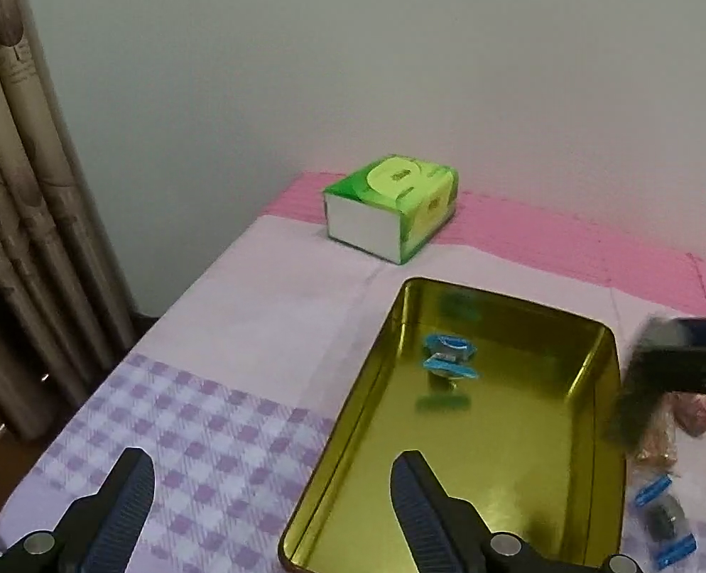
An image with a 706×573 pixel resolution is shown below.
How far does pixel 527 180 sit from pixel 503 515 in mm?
433

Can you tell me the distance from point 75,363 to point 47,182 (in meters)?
0.432

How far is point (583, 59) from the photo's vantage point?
418 millimetres

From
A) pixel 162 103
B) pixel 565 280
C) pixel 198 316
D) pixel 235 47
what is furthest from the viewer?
pixel 162 103

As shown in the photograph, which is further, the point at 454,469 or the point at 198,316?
the point at 198,316

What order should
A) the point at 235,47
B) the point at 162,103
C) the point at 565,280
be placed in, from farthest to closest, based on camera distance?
1. the point at 162,103
2. the point at 235,47
3. the point at 565,280

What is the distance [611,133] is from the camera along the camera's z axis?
45.7 cm

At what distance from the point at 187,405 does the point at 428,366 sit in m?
0.185

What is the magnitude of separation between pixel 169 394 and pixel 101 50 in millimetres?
652

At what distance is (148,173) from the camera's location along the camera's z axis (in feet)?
2.456

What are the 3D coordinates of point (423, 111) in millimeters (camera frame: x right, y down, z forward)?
(98, -228, 536)

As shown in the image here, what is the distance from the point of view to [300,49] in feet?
1.736

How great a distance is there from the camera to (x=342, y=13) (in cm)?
48.2

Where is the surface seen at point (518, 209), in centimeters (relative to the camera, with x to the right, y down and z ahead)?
(22.0, -10.5, 54.7)

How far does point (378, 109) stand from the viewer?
21.81 inches

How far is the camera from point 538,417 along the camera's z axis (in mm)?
299

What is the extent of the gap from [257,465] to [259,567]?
0.072 m

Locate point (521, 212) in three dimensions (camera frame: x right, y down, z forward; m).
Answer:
(0.222, -0.099, 0.540)

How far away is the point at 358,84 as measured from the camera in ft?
1.773

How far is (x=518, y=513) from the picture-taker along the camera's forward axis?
0.785 feet

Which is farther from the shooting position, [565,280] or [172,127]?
[172,127]

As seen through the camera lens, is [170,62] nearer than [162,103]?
Yes

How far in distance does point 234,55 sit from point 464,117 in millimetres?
330
